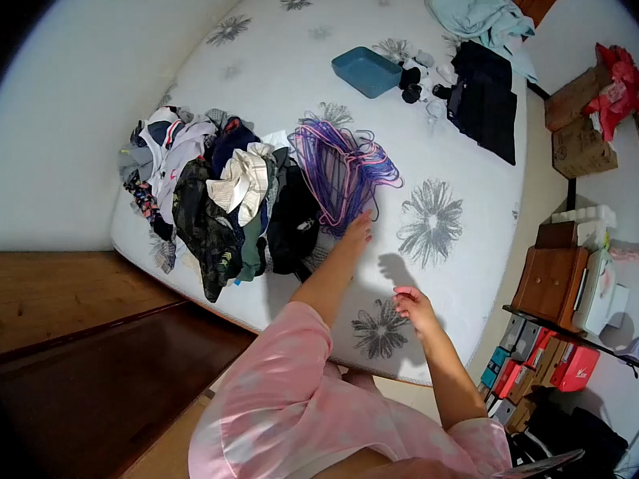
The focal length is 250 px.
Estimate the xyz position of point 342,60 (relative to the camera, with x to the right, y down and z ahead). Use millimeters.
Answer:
(77, -738, 806)

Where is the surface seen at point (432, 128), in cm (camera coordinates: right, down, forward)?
(43.7, -44.4, 81.9)

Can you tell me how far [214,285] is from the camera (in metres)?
0.620

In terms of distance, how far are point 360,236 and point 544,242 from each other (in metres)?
1.455

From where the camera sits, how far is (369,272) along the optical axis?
0.816m

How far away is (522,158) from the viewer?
30.46 inches

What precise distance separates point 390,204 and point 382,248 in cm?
15.4

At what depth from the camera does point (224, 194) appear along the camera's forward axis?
587 mm

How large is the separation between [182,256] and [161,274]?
17.5cm

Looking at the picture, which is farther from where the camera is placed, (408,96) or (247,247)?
(408,96)

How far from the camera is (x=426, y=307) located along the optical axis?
45.3 centimetres

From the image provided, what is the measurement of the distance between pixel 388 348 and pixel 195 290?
0.766 m

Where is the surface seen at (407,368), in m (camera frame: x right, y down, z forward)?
(0.318, 0.476, 0.773)

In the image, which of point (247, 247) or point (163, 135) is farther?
point (163, 135)

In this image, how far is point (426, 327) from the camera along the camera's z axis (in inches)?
17.06

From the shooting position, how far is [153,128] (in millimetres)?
744

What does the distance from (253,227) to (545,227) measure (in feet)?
5.878

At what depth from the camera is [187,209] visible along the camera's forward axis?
0.573 m

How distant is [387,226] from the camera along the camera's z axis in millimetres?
817

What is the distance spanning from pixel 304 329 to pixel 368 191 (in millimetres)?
587
